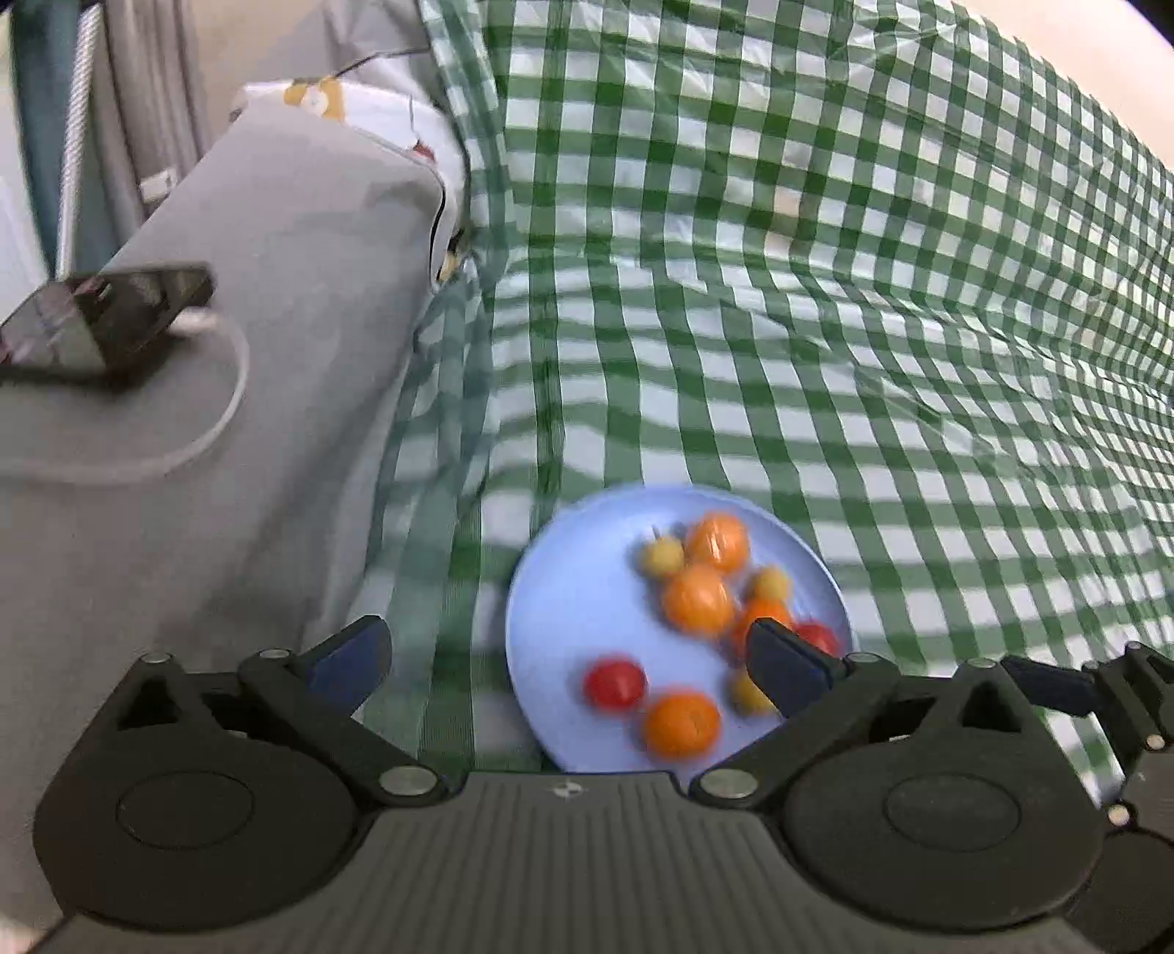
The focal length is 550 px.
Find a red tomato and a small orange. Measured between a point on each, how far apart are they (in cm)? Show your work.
Red tomato: at (613, 684), depth ≈ 25.2 cm
Small orange: at (682, 720), depth ≈ 23.7 cm
Gap in the image plane ≈ 3.5 cm
Depth gap = 25.2 − 23.7 = 1.5 cm
Distance = √(gap in the image plane² + depth gap²) = √(3.5² + 1.5²) = 3.8 cm
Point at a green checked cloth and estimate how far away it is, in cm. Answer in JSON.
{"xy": [837, 263], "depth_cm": 57.2}
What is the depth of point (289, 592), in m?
0.232
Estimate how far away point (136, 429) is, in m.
0.157
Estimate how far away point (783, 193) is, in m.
0.519
